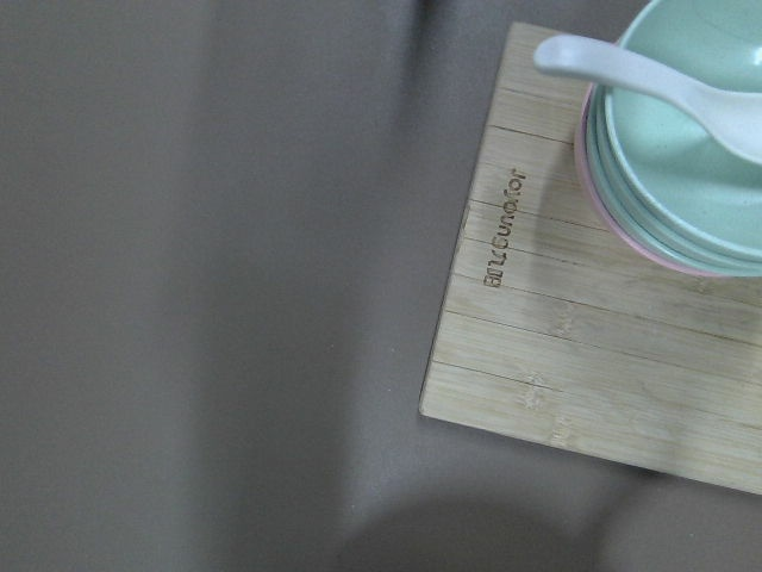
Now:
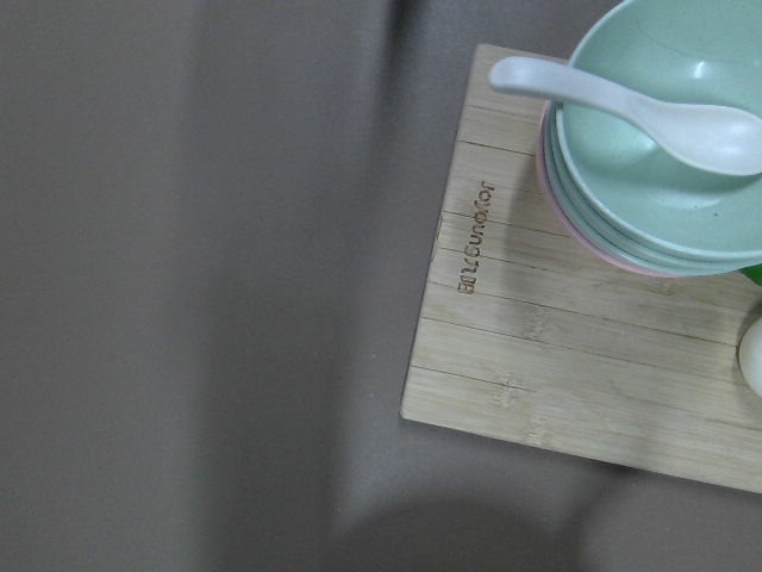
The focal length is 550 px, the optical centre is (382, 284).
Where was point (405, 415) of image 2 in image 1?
[424, 412]
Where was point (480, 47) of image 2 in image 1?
[515, 25]
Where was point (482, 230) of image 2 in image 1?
[511, 221]
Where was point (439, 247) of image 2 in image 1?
[466, 237]
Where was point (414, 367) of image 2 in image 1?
[436, 362]
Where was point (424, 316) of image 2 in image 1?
[447, 309]
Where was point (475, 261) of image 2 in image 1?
[503, 253]
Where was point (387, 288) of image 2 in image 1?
[409, 279]
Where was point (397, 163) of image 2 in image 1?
[422, 148]
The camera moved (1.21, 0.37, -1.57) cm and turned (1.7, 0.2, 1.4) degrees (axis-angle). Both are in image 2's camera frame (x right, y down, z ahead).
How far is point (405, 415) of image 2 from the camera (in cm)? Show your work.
Match in image 1: (424, 412)
Lens distortion: small
Corrected for the turn = (424, 412) rotated by (-1.7, -0.2, -1.4) degrees = (426, 428)
Disparity in x = 426 - 405 = 21 px
Pixels from centre = 426 - 382 = 44 px
Depth = (focal length × move right - pixels from centre × move ahead) / disparity = (550 × 1.21 - 44 × (-1.57)) / 21 = (665.5 - (-69.08)) / 21 = 734.58 / 21 = 35.0 cm
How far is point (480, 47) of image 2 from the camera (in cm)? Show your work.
Match in image 1: (515, 25)
Lens distortion: small
Corrected for the turn = (515, 25) rotated by (-1.7, -0.2, -1.4) degrees = (505, 42)
Disparity in x = 505 - 480 = 25 px
Pixels from centre = 505 - 382 = 123 px
Depth = (focal length × move right - pixels from centre × move ahead) / disparity = (550 × 1.21 - 123 × (-1.57)) / 25 = (665.5 - (-193.11)) / 25 = 858.61 / 25 = 34.3 cm
